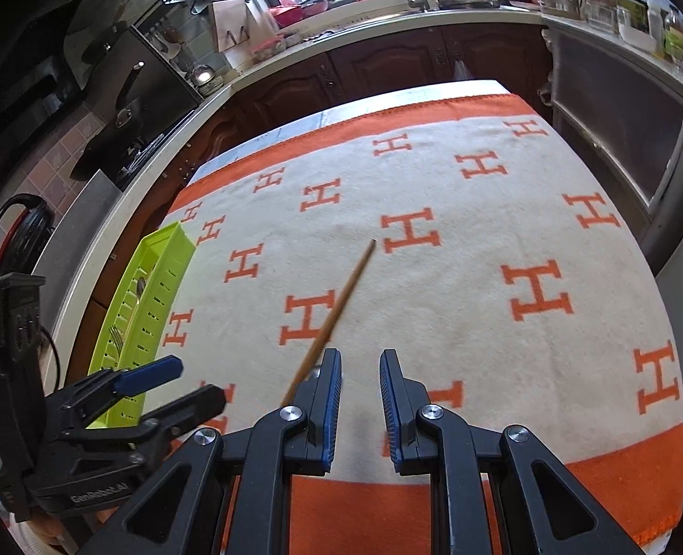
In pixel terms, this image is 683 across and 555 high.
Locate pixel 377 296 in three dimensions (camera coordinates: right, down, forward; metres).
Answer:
(0.027, 0.014, 0.207)

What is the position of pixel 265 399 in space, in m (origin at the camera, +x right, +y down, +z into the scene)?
(-0.058, 0.091, 0.194)

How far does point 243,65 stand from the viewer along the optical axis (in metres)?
0.893

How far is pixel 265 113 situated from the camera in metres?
0.869

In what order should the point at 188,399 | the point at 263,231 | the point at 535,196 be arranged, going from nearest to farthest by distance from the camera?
the point at 188,399
the point at 535,196
the point at 263,231

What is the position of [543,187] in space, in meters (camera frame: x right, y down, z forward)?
(0.184, -0.086, 0.202)

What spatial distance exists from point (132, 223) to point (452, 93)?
0.641m

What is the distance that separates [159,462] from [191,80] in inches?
47.77

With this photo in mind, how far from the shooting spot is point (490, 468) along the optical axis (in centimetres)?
5.8

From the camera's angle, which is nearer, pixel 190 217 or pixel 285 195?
pixel 285 195

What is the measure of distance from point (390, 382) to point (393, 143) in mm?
303

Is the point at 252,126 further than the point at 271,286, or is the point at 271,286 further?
the point at 252,126

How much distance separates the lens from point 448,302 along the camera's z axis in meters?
0.182

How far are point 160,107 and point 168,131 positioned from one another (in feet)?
0.668

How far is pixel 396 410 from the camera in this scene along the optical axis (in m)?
0.080

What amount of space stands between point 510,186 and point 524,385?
0.177 m

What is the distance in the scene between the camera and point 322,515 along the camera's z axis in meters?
0.131

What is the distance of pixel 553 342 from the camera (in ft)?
0.450

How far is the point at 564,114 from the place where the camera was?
57.9 cm

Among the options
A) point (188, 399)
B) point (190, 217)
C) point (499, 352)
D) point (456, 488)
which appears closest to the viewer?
point (456, 488)

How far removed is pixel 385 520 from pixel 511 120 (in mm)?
421

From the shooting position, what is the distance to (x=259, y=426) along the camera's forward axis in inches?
2.80
